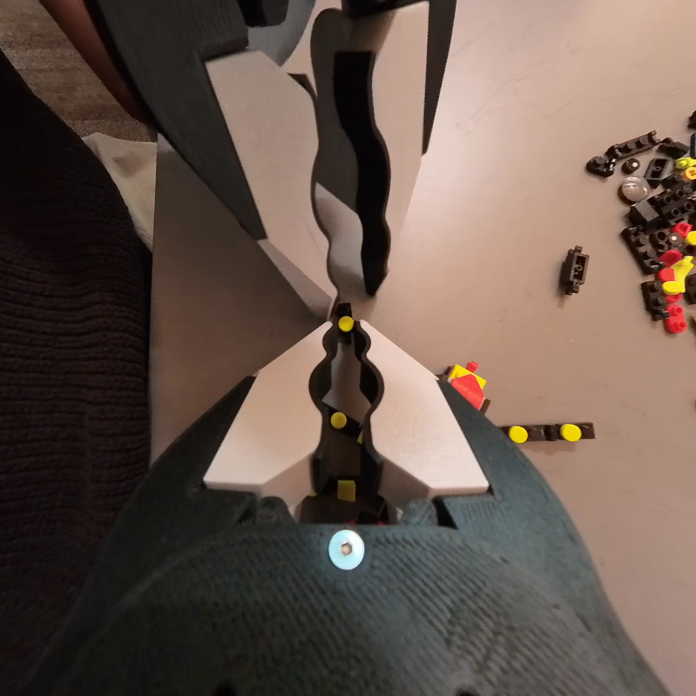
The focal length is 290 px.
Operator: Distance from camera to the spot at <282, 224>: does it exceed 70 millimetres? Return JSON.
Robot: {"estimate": true}
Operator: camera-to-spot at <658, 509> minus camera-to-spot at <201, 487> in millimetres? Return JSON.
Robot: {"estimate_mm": 87}
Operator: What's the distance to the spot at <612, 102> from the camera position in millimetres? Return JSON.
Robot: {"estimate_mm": 175}
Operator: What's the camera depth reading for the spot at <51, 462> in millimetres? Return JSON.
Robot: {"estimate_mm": 125}
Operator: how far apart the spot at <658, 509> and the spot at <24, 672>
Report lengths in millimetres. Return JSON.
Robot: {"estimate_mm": 300}
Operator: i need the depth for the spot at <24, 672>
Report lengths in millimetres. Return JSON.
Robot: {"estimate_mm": 121}
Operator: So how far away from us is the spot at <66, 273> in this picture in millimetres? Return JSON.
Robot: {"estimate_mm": 139}
